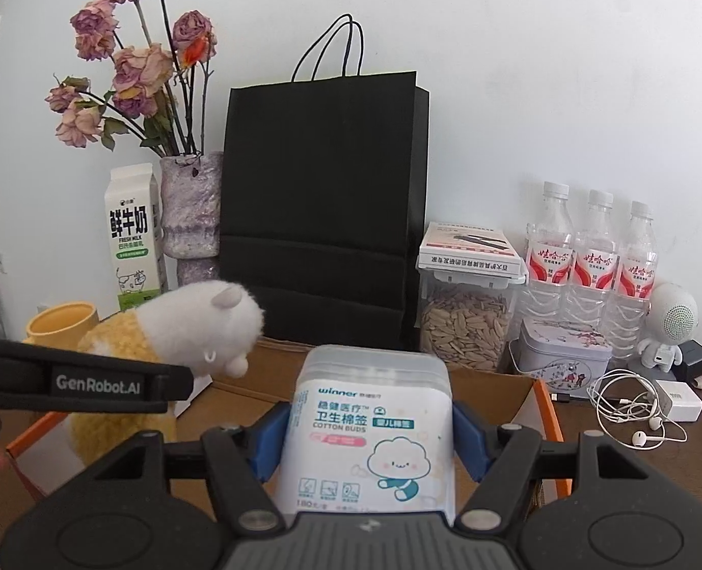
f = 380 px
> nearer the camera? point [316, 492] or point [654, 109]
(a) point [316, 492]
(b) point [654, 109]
(a)
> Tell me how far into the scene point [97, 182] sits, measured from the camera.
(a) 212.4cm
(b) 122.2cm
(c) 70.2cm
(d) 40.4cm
(c)
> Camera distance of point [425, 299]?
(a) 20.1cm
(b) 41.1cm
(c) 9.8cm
(b)
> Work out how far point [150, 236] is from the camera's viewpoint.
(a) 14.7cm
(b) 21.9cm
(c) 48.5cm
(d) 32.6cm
(c)
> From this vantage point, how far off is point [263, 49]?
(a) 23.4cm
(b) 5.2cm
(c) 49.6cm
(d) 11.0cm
(c)
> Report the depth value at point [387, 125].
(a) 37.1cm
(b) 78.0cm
(a)
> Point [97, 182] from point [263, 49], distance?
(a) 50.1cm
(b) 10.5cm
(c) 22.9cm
(a)
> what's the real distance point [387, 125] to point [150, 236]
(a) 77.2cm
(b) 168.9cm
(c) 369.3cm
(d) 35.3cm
(d)
